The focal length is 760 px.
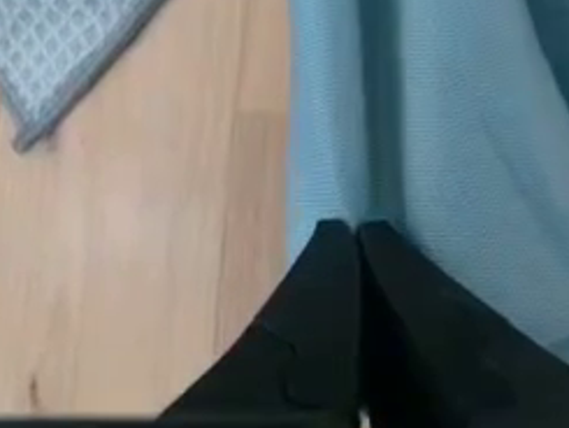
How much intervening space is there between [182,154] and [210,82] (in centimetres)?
2.1

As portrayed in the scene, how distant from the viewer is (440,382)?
0.222 feet

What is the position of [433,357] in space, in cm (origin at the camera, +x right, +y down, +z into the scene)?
(1.4, 1.3, 7.1)

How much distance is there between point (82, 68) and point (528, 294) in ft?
0.513

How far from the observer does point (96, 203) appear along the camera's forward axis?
0.728 ft

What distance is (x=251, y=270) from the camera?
191mm

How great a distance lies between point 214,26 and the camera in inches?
7.71

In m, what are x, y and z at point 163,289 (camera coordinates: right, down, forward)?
(-0.033, 0.020, 0.208)

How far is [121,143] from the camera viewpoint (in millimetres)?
215

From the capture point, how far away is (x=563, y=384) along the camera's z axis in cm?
6.5

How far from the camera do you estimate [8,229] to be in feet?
0.802

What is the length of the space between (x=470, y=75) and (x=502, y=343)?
0.053 meters

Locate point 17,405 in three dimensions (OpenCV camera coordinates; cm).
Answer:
(-8.3, 5.9, 24.2)

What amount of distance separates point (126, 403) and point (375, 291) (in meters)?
0.146

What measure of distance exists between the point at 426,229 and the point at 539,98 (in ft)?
0.089

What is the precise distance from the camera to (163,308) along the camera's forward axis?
0.208 metres

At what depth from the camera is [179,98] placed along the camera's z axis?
0.203 meters

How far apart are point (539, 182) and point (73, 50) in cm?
15.8
